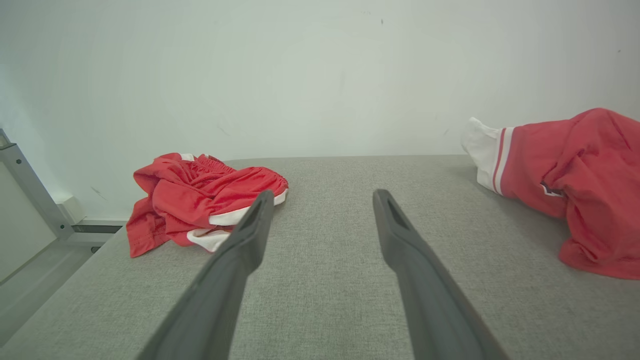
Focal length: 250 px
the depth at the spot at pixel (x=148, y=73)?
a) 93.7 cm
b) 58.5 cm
b) 58.5 cm
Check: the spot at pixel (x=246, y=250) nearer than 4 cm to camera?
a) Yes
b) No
b) No
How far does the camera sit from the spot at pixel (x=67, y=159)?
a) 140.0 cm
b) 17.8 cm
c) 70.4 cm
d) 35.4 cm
c) 70.4 cm
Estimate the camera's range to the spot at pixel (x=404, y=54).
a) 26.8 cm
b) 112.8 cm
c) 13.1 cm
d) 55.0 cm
d) 55.0 cm
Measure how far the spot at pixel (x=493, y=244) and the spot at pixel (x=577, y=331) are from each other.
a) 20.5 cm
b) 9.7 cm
b) 9.7 cm
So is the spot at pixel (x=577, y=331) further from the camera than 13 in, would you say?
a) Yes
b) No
b) No
